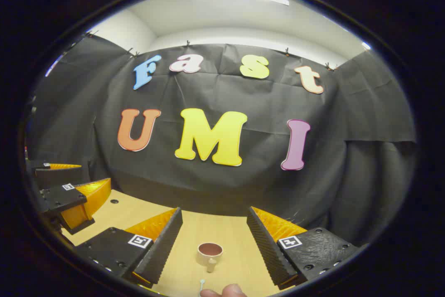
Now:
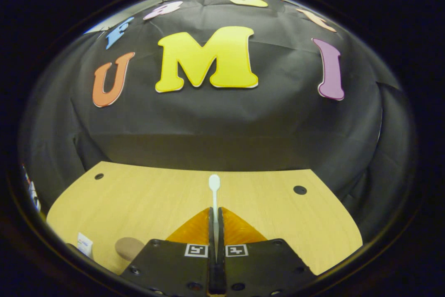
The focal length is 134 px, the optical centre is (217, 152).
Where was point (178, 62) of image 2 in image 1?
[193, 139]
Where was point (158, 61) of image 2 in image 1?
[179, 131]
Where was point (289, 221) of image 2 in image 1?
[251, 246]
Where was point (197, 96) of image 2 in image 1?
[202, 166]
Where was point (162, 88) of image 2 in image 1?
[180, 155]
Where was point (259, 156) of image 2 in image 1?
[236, 207]
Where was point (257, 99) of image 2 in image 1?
[239, 173]
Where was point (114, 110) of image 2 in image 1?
[138, 156]
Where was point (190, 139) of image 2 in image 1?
[193, 192]
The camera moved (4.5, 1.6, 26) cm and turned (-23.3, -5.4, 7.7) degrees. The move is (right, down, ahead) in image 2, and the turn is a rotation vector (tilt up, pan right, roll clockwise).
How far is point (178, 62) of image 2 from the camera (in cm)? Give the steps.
Same point in image 1: (193, 139)
Lens distortion: too large to triangulate
Depth by eye ≈ 34.1 cm
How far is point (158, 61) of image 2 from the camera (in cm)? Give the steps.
Same point in image 1: (179, 131)
Lens distortion: too large to triangulate
Depth by eye ≈ 34.0 cm
